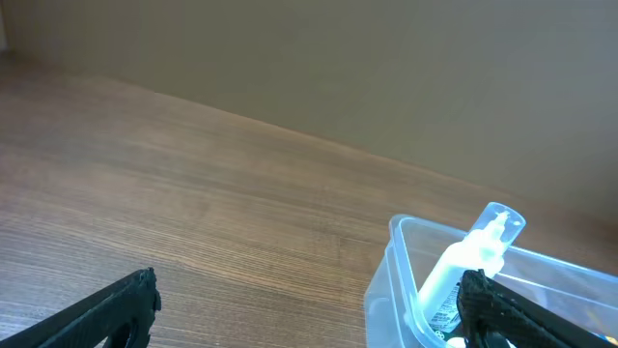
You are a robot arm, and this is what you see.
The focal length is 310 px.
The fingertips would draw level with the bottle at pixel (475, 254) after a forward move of 90 millimeters.
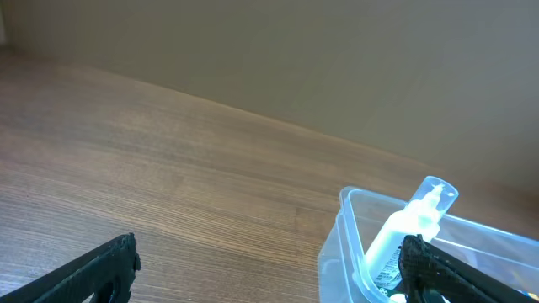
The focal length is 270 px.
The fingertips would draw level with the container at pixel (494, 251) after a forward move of 157 millimeters.
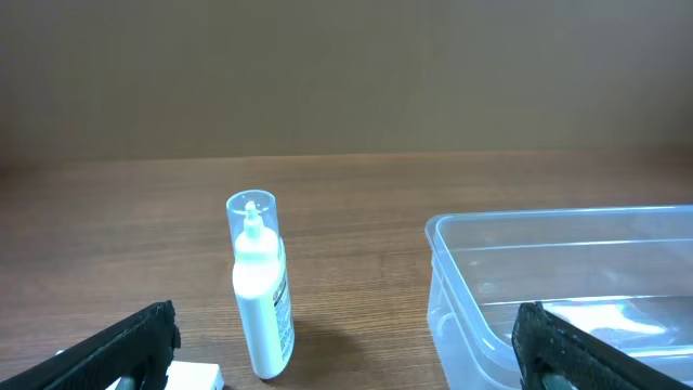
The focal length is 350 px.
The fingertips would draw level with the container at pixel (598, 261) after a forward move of 175 millimeters.
